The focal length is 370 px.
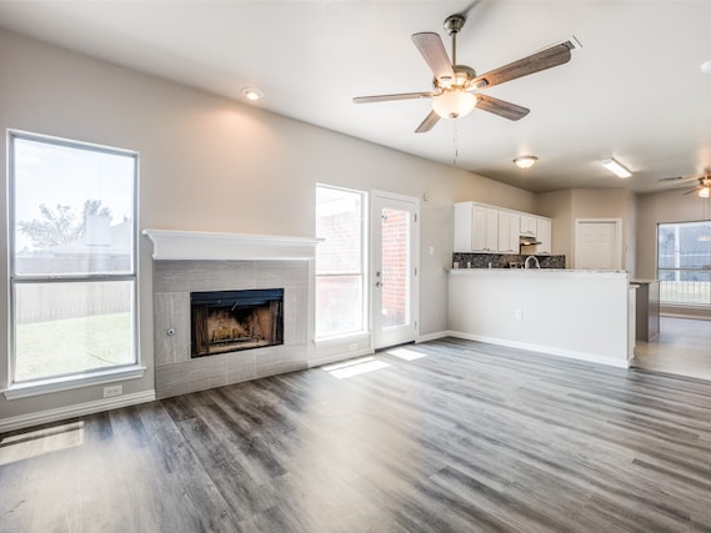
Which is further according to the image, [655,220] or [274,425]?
[655,220]

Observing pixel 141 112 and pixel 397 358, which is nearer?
pixel 141 112

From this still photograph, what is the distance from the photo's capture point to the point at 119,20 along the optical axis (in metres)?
2.43

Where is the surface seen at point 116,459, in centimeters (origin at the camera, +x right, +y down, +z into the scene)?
(-146, 119, 223)

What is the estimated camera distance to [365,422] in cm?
276

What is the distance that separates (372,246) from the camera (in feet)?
15.7

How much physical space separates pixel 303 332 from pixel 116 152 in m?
2.44

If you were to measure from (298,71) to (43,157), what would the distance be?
2063mm

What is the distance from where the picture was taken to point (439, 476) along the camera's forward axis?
6.79ft

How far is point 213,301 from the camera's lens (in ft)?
11.5

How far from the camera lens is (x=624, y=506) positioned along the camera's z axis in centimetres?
184

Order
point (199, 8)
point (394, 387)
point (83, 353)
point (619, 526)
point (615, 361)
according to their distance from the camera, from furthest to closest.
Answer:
point (615, 361) > point (394, 387) > point (83, 353) > point (199, 8) > point (619, 526)

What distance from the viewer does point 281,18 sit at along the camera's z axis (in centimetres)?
239

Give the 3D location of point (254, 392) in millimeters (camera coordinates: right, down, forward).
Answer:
(-939, 1169, 3378)

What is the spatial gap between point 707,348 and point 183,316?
6.67 metres

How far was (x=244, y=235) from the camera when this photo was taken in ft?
11.3

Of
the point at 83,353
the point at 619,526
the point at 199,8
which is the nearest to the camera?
the point at 619,526

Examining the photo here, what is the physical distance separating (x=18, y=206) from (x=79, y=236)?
16.0 inches

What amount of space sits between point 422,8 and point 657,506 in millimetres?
3048

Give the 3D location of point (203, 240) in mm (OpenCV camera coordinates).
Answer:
(-1355, -233, 3235)

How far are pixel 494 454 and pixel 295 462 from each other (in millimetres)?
1238

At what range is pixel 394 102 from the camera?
3.64 meters

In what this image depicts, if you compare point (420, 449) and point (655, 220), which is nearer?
point (420, 449)
